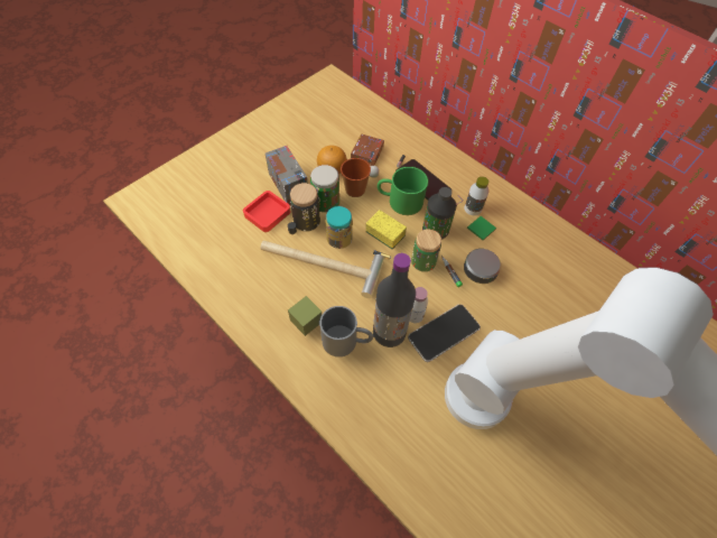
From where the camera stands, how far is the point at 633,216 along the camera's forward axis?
4.113 ft

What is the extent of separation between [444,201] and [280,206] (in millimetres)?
430

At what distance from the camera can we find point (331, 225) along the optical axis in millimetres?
1141

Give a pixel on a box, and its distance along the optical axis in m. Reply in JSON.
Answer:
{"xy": [368, 149], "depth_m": 1.358}

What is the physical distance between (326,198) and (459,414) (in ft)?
1.966

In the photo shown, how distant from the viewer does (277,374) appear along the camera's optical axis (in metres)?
1.041

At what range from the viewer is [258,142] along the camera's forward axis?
140.1 cm

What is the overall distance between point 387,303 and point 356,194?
1.500ft

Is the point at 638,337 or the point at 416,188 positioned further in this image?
the point at 416,188

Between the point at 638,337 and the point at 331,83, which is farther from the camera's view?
the point at 331,83

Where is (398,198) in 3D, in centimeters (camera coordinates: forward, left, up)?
(123.1, -10.1, 17.8)

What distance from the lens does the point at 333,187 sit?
119.7 centimetres

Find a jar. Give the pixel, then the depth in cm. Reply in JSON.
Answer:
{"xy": [338, 228], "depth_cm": 113.8}

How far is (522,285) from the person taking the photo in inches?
46.04

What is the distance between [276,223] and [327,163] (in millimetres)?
212

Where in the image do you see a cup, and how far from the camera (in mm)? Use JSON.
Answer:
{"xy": [355, 172], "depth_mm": 1299}

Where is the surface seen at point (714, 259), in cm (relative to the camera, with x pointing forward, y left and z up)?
(116.4, -85.4, 2.3)

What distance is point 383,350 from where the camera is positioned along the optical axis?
42.32 inches

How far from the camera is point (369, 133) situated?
142.9 cm

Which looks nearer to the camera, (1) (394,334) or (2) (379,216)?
(1) (394,334)

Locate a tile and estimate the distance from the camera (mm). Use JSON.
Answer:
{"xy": [482, 228], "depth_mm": 1247}
